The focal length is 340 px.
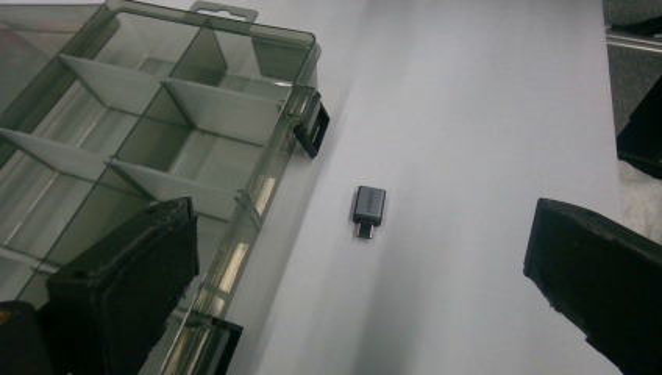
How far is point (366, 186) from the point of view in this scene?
0.579ft

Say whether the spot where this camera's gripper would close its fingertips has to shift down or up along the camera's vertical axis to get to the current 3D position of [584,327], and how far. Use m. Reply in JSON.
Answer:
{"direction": "down", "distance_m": 0.023}

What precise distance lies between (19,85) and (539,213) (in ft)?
0.981

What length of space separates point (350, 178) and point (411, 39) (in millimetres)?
117

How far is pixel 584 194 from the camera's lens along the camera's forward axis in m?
0.181

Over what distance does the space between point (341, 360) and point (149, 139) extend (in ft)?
0.455

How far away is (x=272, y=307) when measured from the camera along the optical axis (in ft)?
0.527

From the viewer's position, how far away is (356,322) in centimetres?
15.7

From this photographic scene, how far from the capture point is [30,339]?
0.046 metres

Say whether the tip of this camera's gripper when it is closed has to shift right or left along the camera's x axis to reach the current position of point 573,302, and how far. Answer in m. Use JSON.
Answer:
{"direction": "right", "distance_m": 0.045}

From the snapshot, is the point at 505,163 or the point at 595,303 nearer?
the point at 595,303

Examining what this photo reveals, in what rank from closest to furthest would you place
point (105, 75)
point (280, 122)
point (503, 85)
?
1. point (280, 122)
2. point (105, 75)
3. point (503, 85)

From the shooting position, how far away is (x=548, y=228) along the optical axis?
8.1 centimetres

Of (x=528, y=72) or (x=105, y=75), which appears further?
(x=528, y=72)

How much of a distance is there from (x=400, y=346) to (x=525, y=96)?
16.8cm

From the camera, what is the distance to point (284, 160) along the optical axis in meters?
0.178

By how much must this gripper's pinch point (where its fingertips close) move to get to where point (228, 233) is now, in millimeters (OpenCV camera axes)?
(-50, 11, 21)

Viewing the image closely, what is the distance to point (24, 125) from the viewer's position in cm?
17.0

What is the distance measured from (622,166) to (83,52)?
405mm

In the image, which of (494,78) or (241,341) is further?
(494,78)

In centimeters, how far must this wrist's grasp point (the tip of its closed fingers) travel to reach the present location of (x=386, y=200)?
7.2

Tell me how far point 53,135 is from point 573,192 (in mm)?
292

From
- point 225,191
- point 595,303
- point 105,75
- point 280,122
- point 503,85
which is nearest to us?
point 595,303

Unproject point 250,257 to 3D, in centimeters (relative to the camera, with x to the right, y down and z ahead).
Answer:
(-4.1, 3.5, 17.1)

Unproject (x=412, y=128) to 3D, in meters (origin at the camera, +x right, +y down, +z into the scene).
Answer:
(0.049, -0.035, 0.202)

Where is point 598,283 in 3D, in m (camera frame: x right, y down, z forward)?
(0.055, 0.020, 0.069)

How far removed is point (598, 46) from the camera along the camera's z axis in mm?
228
